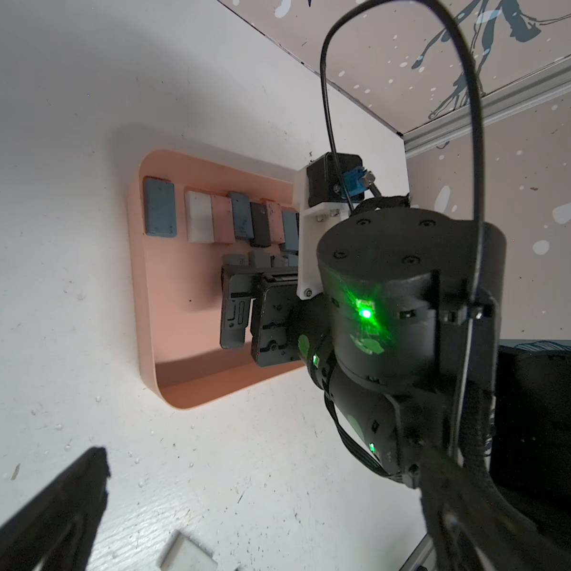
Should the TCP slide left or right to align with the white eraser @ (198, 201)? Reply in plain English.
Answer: Relative to the end effector, the white eraser @ (198, 201) falls on the left.
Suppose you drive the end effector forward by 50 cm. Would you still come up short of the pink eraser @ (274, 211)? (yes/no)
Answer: No
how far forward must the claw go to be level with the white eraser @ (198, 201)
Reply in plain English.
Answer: In the pointing direction, the distance still to close between the jaws and the white eraser @ (198, 201) is 23 cm.
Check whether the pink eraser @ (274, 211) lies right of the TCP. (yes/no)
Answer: Yes
